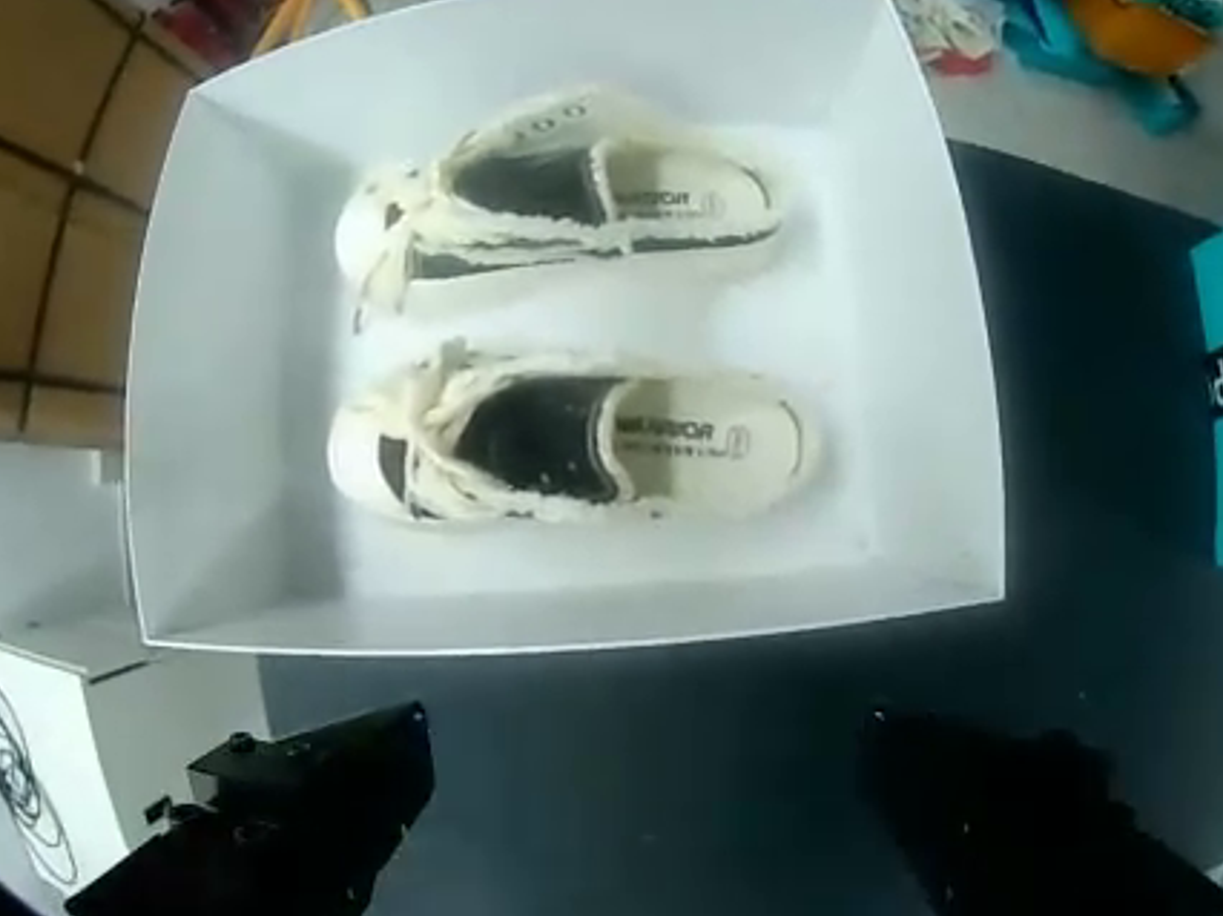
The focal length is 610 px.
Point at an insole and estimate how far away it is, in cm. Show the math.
Position in the image: (707, 443)
Opposite edges: (700, 510), (714, 382)
Size in the image = √((714 - 700)² + (510 - 382)²) = 129 px
True size ≈ 6.9 cm
Distance from the camera = focal length · true size / size in the image = 610 · 6.9 / 129 = 32.6 cm
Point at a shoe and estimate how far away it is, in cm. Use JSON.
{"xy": [469, 437], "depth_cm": 27.7}
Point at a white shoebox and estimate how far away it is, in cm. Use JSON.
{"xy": [254, 558], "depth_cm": 30.8}
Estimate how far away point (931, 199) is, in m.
0.226
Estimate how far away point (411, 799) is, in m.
0.091
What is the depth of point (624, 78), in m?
0.282
